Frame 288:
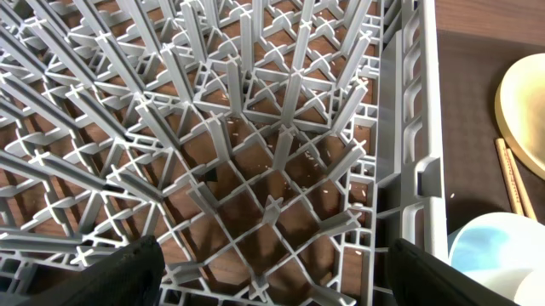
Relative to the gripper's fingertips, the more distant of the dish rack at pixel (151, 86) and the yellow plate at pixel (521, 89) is the yellow plate.
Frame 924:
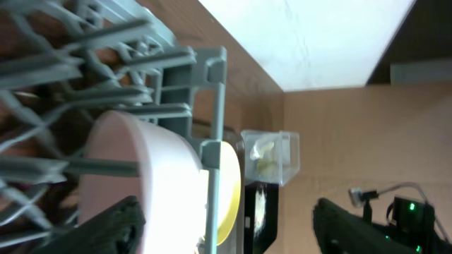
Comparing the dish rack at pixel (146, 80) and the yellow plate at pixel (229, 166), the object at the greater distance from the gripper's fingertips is the yellow plate.
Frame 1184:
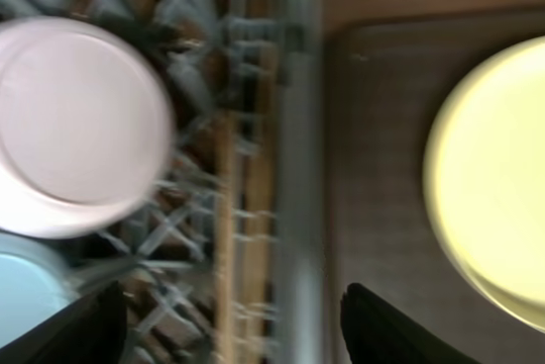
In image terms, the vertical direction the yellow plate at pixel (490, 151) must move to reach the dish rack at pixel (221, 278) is down.
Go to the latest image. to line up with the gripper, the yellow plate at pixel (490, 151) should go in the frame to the left.
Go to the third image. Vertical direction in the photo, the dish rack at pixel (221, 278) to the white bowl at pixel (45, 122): up.
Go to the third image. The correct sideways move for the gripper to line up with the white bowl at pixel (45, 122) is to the left.
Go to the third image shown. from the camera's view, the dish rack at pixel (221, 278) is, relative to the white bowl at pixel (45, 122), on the right.
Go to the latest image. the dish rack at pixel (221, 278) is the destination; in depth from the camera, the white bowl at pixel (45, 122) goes farther
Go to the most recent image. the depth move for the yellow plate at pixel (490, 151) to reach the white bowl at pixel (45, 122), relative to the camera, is closer
